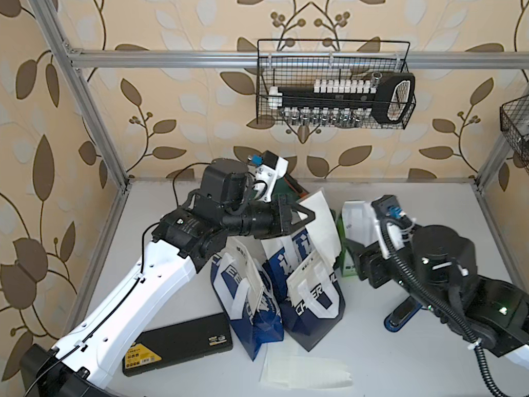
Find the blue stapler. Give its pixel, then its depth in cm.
(394, 322), 90.9 cm
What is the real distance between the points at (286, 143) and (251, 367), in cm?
63.7
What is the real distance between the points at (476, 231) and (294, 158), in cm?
58.9
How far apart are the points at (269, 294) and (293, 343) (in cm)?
15.3
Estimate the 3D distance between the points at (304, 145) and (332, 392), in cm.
69.3
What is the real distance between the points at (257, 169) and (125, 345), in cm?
34.1
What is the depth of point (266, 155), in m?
0.645
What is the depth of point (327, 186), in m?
1.235
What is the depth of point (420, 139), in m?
1.137
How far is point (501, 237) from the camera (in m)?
1.150
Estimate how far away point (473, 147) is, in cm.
114.4
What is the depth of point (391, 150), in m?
1.176
